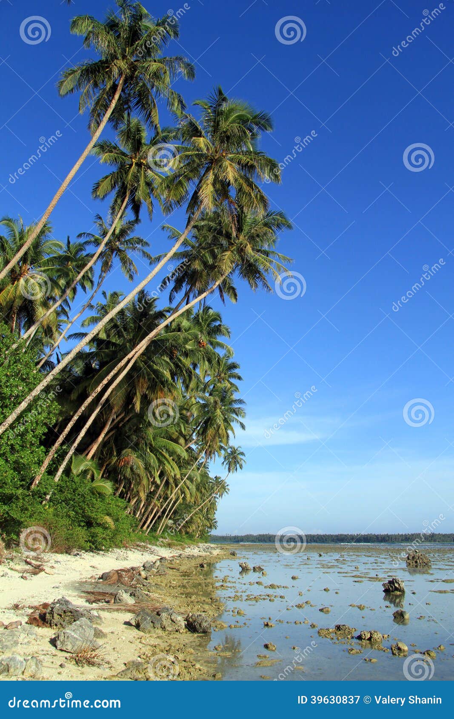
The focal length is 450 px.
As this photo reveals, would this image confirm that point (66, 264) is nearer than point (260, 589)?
No

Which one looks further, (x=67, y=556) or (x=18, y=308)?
(x=18, y=308)

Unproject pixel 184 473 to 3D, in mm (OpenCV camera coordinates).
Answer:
(-3814, 10204, 39938)

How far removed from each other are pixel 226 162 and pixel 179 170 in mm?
2377

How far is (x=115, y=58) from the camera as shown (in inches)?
674

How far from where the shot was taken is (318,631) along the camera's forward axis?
37.2 feet

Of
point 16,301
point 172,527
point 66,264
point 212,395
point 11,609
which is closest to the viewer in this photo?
point 11,609

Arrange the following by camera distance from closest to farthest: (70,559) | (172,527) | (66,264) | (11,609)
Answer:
(11,609), (70,559), (66,264), (172,527)

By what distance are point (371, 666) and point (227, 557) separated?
137 feet

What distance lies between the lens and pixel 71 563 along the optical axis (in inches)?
654

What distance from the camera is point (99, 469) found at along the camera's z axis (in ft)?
83.4

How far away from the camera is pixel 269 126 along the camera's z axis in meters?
19.1

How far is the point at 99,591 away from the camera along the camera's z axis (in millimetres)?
12195

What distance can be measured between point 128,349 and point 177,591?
12.6 meters

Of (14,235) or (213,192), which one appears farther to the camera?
(14,235)

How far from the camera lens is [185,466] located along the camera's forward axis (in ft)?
149

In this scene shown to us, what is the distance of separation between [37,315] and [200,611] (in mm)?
19403

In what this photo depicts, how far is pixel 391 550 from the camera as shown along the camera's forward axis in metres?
71.6

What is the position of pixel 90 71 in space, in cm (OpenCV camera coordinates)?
(-532, -1126, 1741)

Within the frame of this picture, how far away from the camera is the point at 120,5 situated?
17531 millimetres

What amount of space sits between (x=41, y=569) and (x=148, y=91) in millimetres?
18130

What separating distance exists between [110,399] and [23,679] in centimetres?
1881

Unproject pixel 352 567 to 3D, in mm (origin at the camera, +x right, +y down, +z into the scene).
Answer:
(9819, 16315, 34969)
